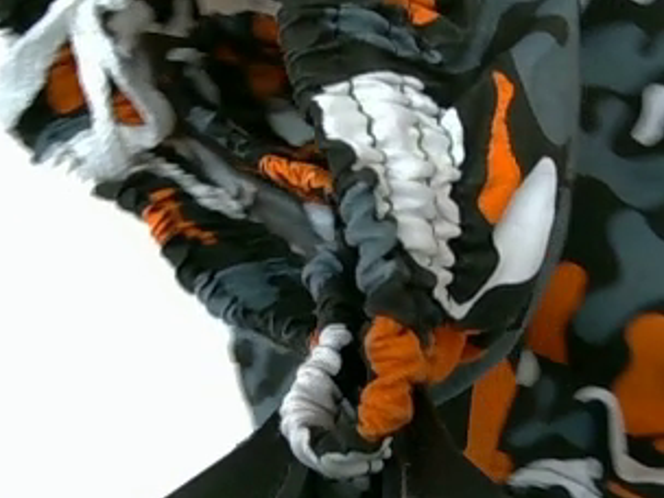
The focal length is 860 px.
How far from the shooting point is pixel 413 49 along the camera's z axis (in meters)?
0.149

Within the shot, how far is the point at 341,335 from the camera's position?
132 mm

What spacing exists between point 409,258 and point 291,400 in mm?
29

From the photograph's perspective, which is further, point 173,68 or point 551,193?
point 173,68

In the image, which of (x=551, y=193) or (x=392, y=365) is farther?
(x=551, y=193)

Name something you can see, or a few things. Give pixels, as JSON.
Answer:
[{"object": "bunched elastic waistband", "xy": [368, 392]}]

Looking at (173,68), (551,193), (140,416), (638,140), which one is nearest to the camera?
(551,193)

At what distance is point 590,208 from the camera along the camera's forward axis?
0.286 metres

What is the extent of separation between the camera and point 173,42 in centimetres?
19.0

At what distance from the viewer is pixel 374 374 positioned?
125 mm

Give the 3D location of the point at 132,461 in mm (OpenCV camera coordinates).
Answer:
(-88, 94, 380)

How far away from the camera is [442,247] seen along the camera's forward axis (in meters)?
0.136

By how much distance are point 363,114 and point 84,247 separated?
0.852 feet

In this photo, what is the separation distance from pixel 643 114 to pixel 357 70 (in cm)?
16.4

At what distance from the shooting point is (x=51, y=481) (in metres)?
0.399

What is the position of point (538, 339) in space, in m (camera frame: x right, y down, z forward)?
(0.073, 0.032, 0.297)

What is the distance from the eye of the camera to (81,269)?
0.377 meters
